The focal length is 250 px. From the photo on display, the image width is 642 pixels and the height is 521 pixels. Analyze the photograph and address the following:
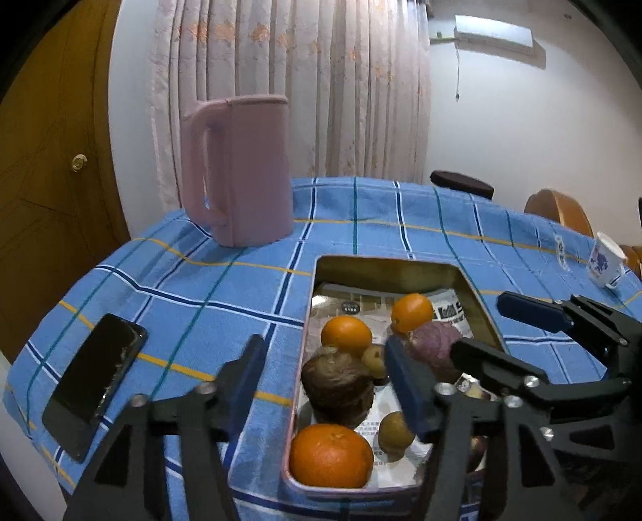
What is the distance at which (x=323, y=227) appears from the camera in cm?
40.0

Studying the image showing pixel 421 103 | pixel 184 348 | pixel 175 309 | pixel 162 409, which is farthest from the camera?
pixel 421 103

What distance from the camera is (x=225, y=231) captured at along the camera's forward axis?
331 millimetres

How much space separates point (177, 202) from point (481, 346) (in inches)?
36.07

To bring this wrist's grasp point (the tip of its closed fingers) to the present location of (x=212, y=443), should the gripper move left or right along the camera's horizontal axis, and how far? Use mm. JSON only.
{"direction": "left", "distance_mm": 30}

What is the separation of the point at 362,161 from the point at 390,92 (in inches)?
27.23

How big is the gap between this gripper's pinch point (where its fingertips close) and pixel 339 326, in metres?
0.05

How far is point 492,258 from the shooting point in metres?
0.34

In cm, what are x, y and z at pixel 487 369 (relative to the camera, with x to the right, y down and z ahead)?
(7.5, 4.3, 8.9)

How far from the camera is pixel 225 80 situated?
2.156 feet

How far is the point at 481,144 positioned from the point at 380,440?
2784mm

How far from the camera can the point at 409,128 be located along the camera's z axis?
1.82 metres

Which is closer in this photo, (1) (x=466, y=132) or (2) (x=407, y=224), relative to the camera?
(2) (x=407, y=224)

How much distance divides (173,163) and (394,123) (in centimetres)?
175.8

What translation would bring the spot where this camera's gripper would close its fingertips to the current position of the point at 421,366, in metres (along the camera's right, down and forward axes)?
(0.040, 0.002, -0.040)

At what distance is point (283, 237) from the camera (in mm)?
373

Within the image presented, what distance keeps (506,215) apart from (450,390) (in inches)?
18.46

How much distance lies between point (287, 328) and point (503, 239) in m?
0.42

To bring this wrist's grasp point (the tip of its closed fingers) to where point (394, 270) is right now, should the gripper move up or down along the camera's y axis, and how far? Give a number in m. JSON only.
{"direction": "up", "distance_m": 0.041}

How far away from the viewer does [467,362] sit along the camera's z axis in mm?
105

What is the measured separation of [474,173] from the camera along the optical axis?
6.855 ft

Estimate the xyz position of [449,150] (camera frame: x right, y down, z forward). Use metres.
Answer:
(1.340, -1.333, 2.126)

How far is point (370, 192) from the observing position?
0.42 metres

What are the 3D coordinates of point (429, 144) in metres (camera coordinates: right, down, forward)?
(1.140, -1.418, 2.212)

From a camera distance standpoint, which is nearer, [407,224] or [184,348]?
[184,348]

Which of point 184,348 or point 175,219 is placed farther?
point 175,219

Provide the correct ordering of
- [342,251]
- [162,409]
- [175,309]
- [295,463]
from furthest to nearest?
[342,251] > [175,309] > [295,463] > [162,409]
